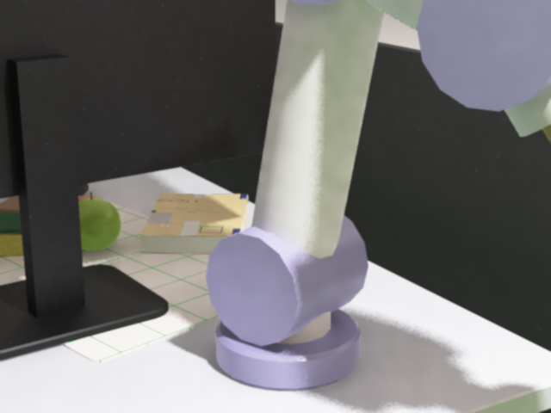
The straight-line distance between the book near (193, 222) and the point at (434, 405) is 509 millimetres.
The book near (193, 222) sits 1303 millimetres from the camera.
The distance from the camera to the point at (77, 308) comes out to 1068 millimetres.
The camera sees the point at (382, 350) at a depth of 996 millimetres.
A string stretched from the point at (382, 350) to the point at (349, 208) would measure 571 millimetres.
